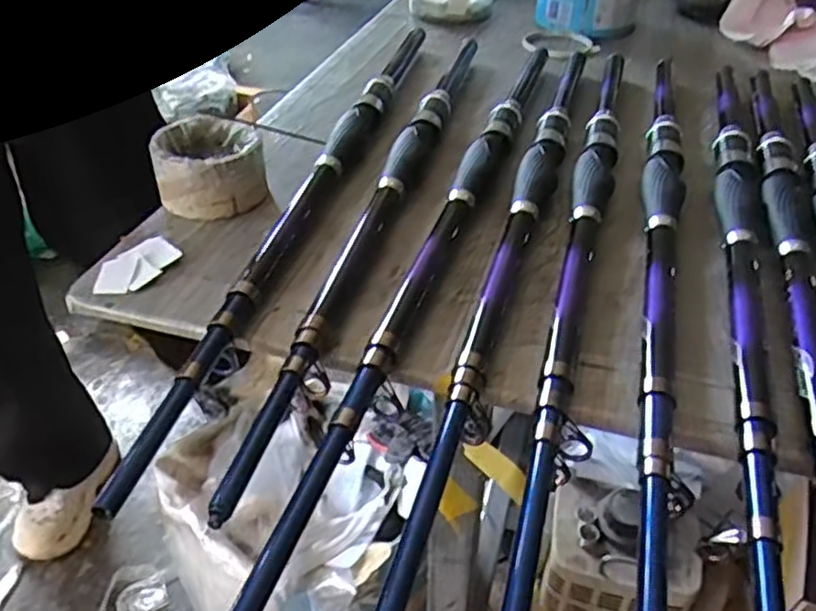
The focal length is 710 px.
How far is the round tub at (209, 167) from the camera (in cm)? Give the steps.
Opposite edges: (152, 166), (265, 166)
Real span ≈ 8.7 cm
Span in pixels = 265 - 152 = 113 px
Distance = focal length · real span / span in pixels = 710 · 8.7 / 113 = 54.7 cm
